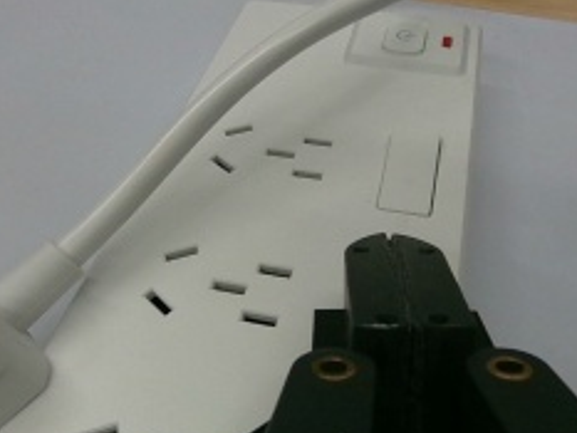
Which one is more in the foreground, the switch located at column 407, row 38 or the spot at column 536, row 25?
The switch located at column 407, row 38
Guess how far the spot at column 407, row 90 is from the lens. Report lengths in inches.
6.4 inches
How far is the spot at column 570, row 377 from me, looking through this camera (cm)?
12.6 centimeters
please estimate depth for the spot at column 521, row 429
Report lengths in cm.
5.6 centimeters
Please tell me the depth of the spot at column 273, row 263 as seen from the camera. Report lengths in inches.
5.0 inches
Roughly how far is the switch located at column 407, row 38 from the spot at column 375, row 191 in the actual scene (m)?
0.066 meters
